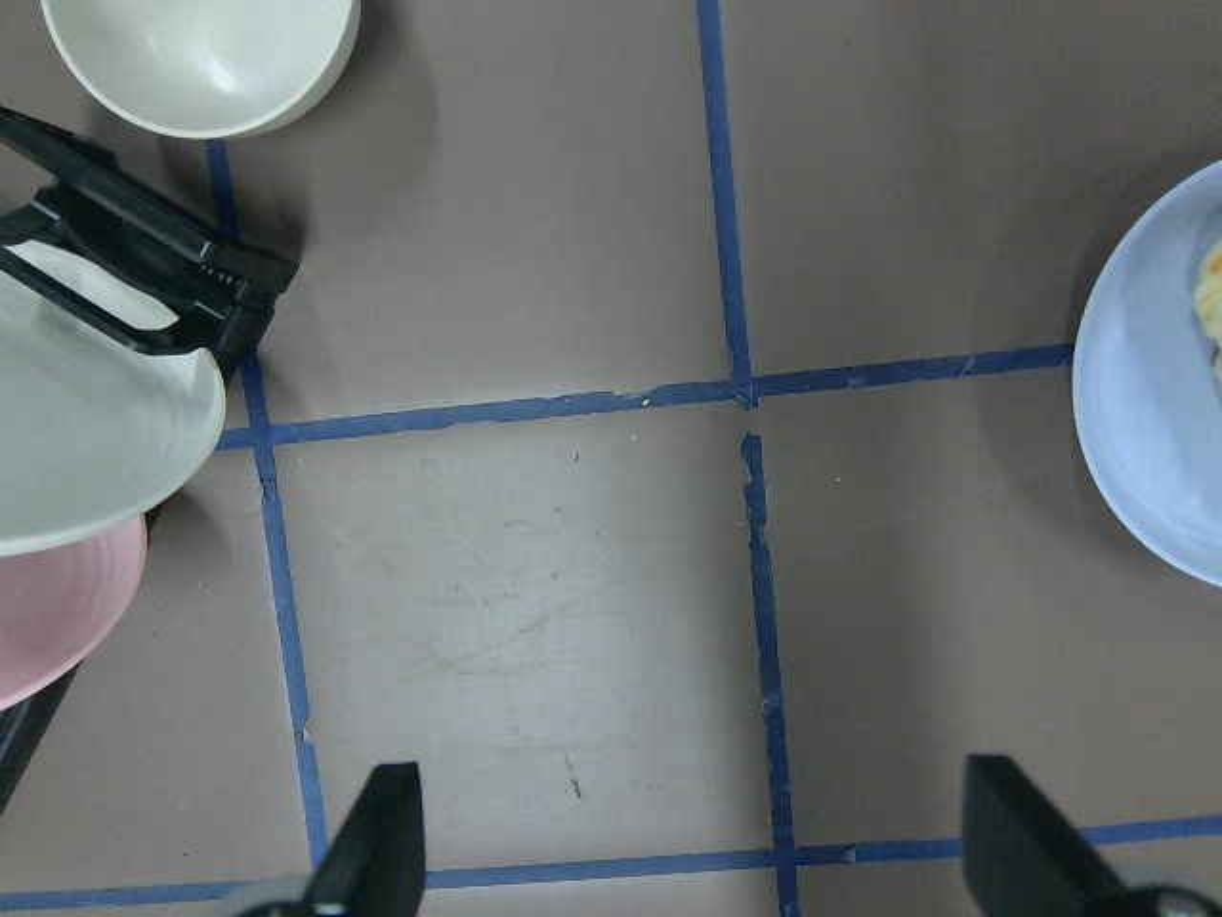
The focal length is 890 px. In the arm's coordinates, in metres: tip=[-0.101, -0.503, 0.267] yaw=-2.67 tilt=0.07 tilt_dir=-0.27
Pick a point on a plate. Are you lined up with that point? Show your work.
Plate: at (107, 428)
Going straight down, the gripper lands at: (674, 539)
Offset right in the image: about -0.243 m
Offset up in the image: about 0.063 m
Image right, in the arm's axes = (cos(yaw), sin(yaw)) = (cos(-2.67), sin(-2.67)) = (-0.891, -0.454)
Image up, in the arm's axes = (-sin(yaw), cos(yaw)) = (0.454, -0.891)
Move = offset right * image right + offset up * image up = -0.243 * (-0.891, -0.454) + 0.063 * (0.454, -0.891) = (0.245, 0.054) m
Goal = tip + move = (-0.101, -0.503) + (0.245, 0.054) = (0.144, -0.449) m
Length of the move = sqrt(0.245^2 + 0.054^2) = 0.251 m
Lined up (within 0.02 m)? 0.251 >= 0.02, so no
